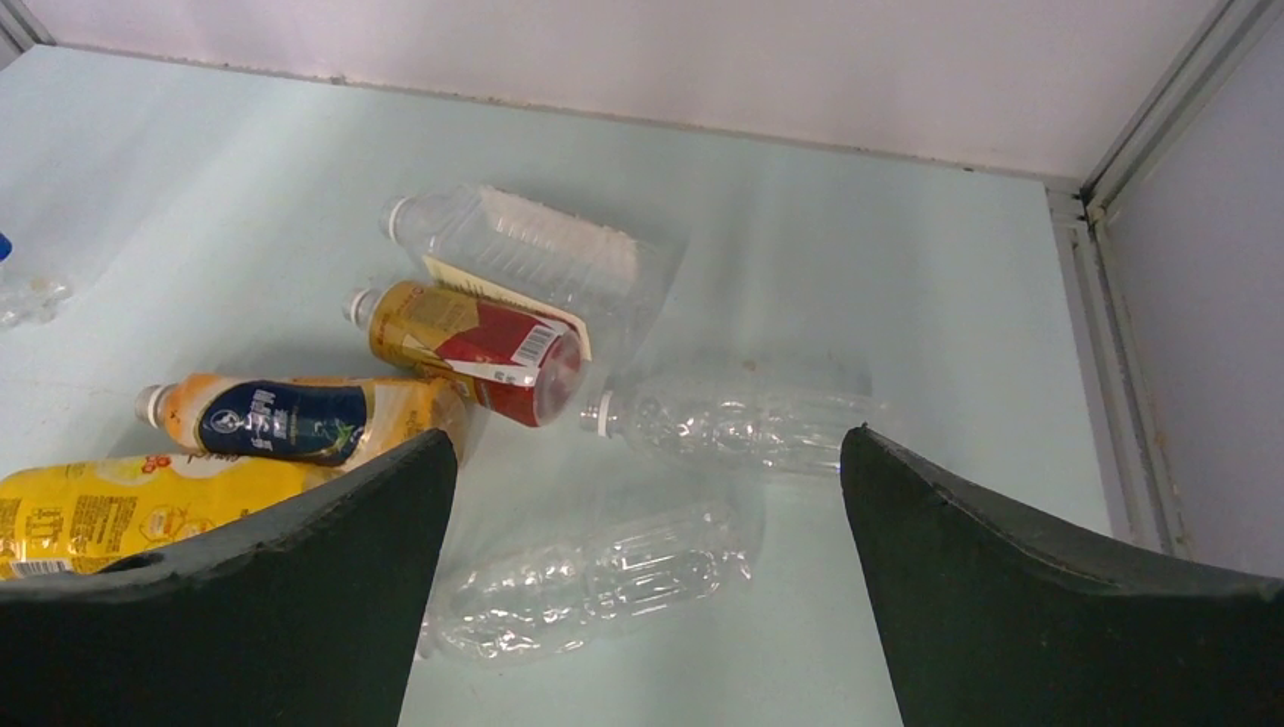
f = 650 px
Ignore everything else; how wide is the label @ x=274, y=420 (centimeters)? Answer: 4.7 centimeters
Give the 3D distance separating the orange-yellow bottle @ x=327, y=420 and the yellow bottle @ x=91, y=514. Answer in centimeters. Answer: 13.7 centimeters
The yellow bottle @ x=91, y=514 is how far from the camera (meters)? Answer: 0.376 meters
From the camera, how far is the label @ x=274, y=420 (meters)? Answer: 0.410 meters
